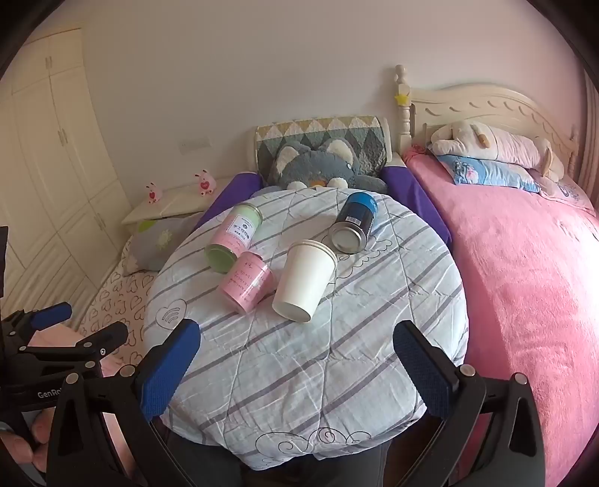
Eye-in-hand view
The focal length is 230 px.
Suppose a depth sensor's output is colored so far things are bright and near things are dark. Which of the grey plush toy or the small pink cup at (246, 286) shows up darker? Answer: The small pink cup.
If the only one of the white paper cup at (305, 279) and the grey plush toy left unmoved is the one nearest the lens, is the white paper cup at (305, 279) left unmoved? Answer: Yes.
